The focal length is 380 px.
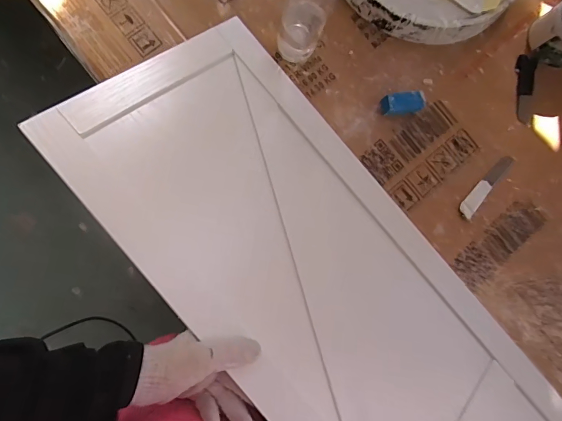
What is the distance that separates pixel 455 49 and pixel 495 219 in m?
0.258

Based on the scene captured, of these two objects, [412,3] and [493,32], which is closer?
[412,3]

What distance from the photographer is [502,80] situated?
0.578m

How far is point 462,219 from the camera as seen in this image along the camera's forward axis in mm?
538

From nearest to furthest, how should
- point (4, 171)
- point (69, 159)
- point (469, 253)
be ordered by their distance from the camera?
point (69, 159)
point (469, 253)
point (4, 171)

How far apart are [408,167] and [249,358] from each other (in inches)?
13.39

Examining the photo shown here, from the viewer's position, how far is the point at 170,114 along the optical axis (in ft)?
1.453

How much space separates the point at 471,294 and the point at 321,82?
353mm

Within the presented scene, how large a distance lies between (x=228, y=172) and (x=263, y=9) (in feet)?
0.812

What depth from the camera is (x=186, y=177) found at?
1.468 feet

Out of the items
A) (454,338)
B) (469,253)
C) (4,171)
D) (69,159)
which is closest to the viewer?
(69,159)

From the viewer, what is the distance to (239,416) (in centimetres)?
38.3

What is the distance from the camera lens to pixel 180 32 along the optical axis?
1.655 ft

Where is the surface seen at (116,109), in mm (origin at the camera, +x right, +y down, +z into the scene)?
(-182, -112, 412)

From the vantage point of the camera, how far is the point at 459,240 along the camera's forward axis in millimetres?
537

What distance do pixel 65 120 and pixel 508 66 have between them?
0.613m

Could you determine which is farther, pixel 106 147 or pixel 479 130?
pixel 479 130

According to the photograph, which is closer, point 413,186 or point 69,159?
point 69,159

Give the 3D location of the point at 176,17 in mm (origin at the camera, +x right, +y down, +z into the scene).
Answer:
(-141, -260, 504)

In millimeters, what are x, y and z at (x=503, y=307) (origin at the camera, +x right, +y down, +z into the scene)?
(311, 136, 536)

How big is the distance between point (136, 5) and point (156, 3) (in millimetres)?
26

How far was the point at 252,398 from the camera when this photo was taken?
0.377m

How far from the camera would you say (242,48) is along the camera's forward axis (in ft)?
1.610
